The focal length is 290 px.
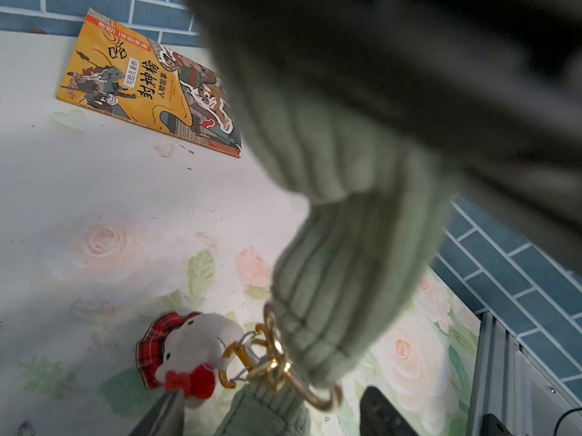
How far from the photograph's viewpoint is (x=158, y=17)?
48.8 centimetres

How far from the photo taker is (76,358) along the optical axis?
0.636 feet

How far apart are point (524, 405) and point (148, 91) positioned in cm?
67.3

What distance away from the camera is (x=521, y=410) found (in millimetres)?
431

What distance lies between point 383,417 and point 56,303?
23.9cm

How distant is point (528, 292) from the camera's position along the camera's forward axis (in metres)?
0.50

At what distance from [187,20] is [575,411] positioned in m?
0.91

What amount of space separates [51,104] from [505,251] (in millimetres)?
656

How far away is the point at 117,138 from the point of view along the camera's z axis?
323 millimetres

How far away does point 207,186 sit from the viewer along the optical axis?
14.02 inches

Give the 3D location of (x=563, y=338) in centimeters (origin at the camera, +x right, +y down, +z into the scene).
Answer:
(43.7, 18.2, 49.8)

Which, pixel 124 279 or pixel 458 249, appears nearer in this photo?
pixel 124 279

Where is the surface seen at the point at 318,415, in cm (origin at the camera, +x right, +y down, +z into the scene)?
(2.4, 17.1, 26.7)

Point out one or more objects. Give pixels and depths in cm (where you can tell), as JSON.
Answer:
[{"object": "decoration", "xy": [191, 355]}, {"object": "yellow illustrated book", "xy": [144, 87], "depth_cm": 38.0}]

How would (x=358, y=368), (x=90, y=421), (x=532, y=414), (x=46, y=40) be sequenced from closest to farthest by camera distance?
1. (x=90, y=421)
2. (x=358, y=368)
3. (x=46, y=40)
4. (x=532, y=414)

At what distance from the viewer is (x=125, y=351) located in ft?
0.70

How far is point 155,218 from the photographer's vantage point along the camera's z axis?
29.2 centimetres

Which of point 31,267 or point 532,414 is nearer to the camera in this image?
point 31,267
